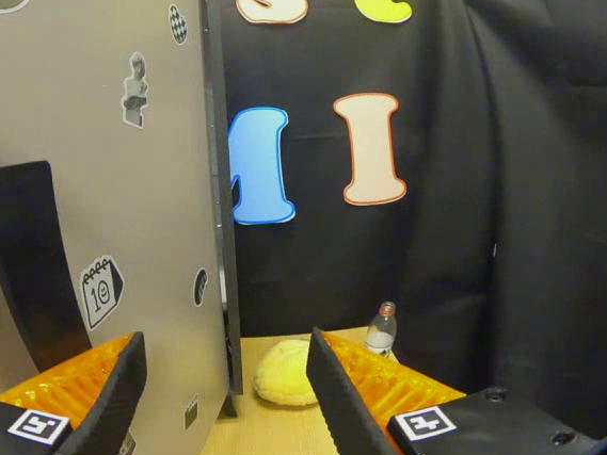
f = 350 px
Depth ordering question: the small bottle at 381,328 in front of the spot at pixel 477,283 relative to the camera? Format: JSON
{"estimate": true}
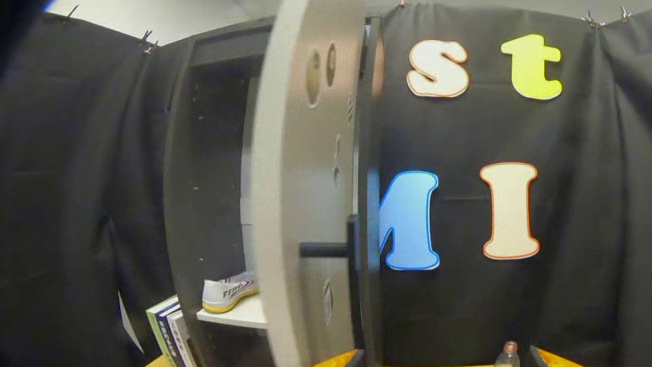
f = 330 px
Depth ordering question: the spot at pixel 395,198 in front of the pale shelf at 238,314 relative to the camera? Format: JSON
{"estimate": false}
